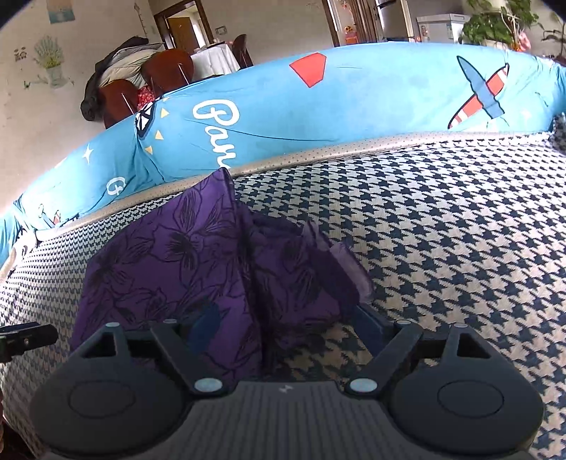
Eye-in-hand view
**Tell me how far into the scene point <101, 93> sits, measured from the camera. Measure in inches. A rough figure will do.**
approx. 47 in

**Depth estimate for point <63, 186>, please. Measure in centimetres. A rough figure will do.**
approx. 53 cm

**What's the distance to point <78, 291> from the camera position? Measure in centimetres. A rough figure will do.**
approx. 34 cm

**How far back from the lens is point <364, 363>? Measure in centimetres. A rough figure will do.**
approx. 17 cm

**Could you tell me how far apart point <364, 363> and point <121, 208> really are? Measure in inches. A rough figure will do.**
approx. 22 in

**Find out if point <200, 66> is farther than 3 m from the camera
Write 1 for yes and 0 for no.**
0

